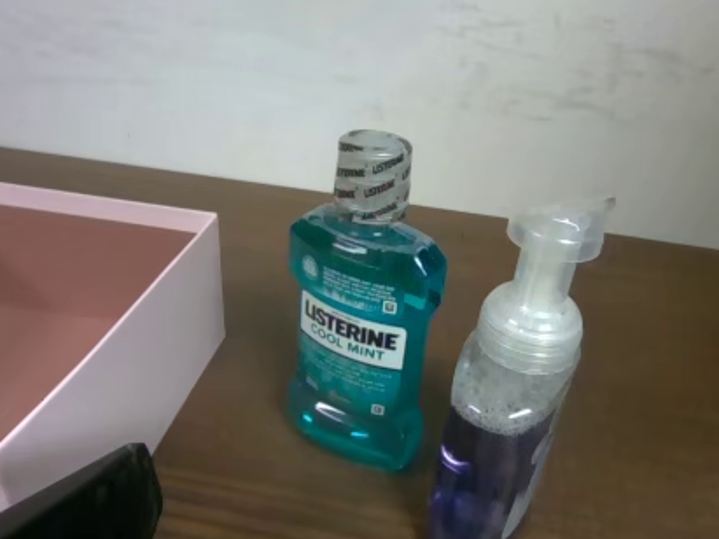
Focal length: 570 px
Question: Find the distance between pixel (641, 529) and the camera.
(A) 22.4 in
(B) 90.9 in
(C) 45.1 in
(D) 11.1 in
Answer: D

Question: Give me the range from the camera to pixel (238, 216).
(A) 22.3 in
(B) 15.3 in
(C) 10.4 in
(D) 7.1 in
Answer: A

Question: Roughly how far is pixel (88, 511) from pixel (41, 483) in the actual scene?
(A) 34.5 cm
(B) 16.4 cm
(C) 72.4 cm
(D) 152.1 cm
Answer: B

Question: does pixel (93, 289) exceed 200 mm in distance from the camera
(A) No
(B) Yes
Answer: B

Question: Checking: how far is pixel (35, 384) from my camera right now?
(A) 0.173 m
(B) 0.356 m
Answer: B

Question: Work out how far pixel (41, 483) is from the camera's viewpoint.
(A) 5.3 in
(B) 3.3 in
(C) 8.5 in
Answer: C

